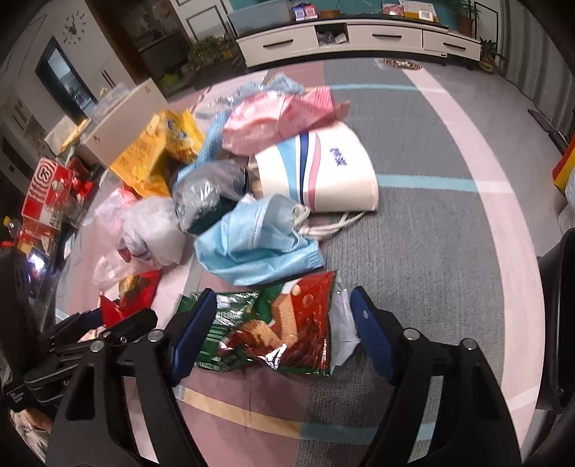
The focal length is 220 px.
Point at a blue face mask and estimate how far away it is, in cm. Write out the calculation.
Position in the image: (254, 245)
Opposite edges: (196, 254), (296, 231)
Apparent span = sqrt((296 - 196)^2 + (254 - 231)^2) = 103 px
Physical span: about 7.0 cm
Depth = focal length * physical span / apparent span = 220 * 7.0 / 103 = 15.0 cm
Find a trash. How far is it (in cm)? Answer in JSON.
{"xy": [212, 188], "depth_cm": 16.3}
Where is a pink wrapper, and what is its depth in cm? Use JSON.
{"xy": [268, 117], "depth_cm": 15.7}
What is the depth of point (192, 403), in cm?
13.0
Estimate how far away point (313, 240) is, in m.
0.156
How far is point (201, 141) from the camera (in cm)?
25.0
